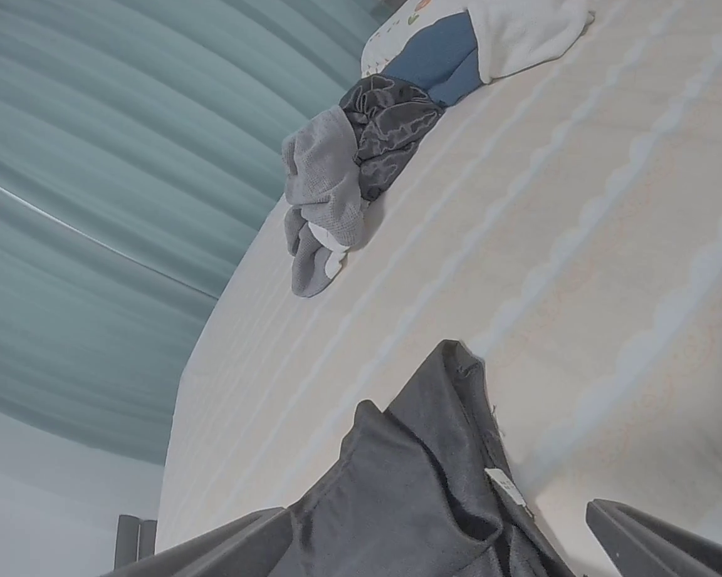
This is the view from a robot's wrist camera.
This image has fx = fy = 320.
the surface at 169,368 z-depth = 1930 millimeters
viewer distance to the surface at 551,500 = 110 millimeters
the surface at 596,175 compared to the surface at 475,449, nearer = The surface at 475,449
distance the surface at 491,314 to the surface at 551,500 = 117 millimeters
